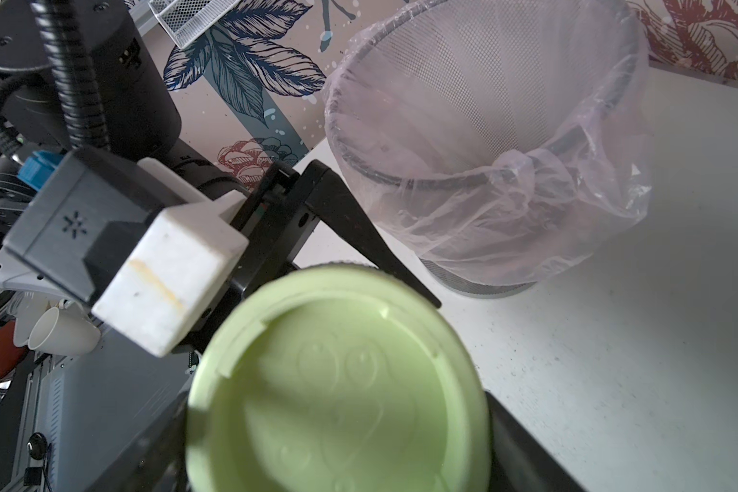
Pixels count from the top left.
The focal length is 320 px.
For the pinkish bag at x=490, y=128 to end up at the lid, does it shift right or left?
Left
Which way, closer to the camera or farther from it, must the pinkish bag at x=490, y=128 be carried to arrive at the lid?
Closer
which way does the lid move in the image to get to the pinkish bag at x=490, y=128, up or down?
Up
